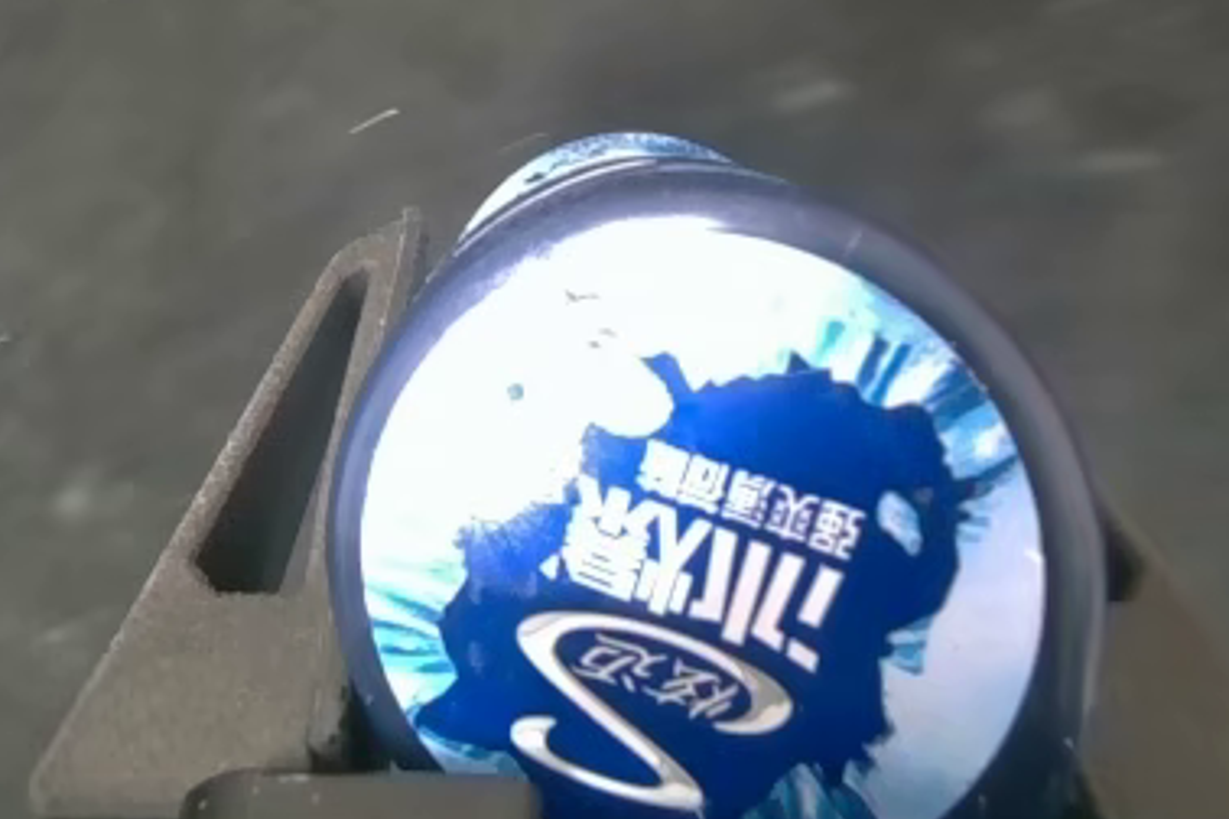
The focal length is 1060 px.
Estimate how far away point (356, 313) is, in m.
0.105
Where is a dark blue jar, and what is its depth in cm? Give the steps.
Location: (720, 567)
Endpoints: (336, 502), (1090, 502)
Span in pixels = 1090 − 336 = 754 px
Real span ≈ 4.7 cm
Distance = focal length × real span ÷ span in pixels = 1060 × 4.7 ÷ 754 = 6.6 cm
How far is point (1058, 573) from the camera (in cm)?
6.4
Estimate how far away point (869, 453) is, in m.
0.063
